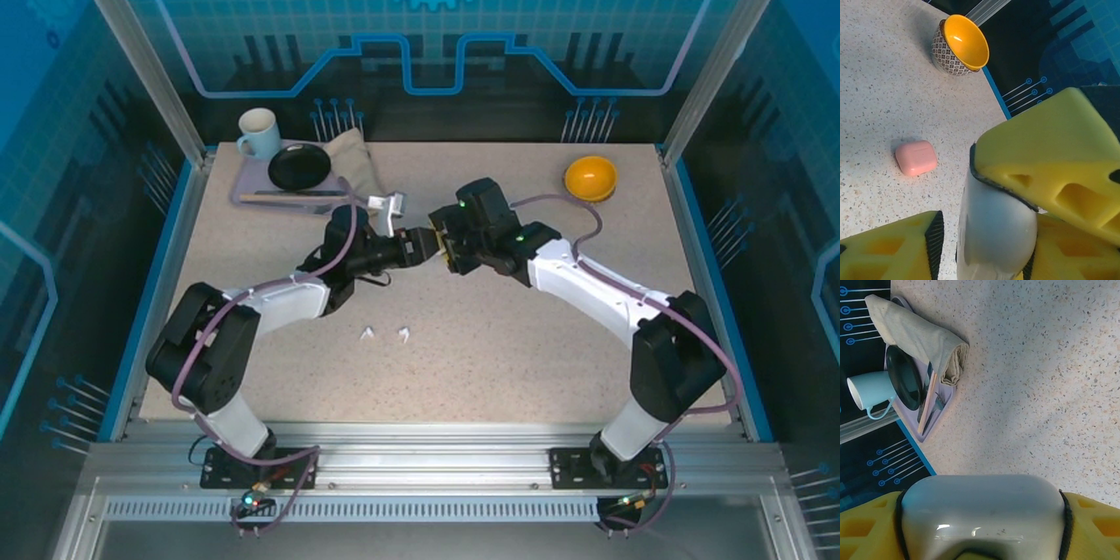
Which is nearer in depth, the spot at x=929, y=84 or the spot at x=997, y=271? the spot at x=997, y=271
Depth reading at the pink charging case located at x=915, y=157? 28.7 cm
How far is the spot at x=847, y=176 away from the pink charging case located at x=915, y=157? 8.0 cm
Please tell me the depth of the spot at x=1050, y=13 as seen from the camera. 61.4 cm
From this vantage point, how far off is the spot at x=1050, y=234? 6.9 cm
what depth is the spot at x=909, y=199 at 27.9 cm
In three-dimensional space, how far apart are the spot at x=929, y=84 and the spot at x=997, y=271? 38.8 cm
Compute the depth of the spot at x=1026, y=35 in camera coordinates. 65.4 cm
